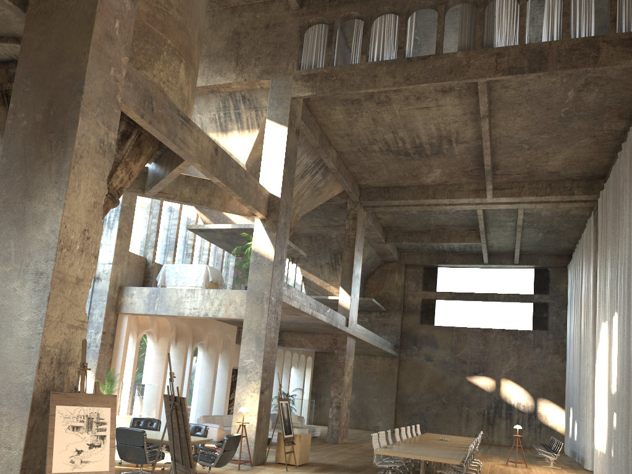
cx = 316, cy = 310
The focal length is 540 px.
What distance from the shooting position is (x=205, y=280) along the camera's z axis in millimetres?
14418

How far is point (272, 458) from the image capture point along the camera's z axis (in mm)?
13538

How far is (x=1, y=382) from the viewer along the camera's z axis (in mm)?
5775

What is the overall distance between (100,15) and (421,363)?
23685 millimetres

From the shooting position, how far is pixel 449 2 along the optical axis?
1238cm

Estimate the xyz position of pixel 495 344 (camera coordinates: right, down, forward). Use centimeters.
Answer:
(885, 169, 2676)

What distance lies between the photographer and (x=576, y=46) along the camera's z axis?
36.8 ft

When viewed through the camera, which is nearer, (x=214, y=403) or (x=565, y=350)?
(x=214, y=403)

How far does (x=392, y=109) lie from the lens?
14476mm

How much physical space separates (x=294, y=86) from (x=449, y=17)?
276 inches

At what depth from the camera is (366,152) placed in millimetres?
17165

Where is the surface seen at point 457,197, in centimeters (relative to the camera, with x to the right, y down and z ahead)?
(495, -393, 1894)

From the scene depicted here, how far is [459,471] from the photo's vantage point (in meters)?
11.2

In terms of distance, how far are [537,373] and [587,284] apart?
824 centimetres

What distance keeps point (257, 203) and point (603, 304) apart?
1037cm

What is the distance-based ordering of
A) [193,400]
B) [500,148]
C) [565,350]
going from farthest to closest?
[193,400] > [565,350] > [500,148]

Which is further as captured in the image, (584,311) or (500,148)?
(584,311)

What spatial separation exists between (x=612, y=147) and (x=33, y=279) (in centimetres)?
1551

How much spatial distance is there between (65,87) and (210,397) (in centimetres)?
1358

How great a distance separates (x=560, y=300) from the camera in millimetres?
26128

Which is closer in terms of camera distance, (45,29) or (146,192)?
(45,29)

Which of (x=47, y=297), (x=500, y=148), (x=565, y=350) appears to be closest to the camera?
(x=47, y=297)

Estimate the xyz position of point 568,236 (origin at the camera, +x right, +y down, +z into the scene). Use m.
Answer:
(10.96, -3.20, 23.53)
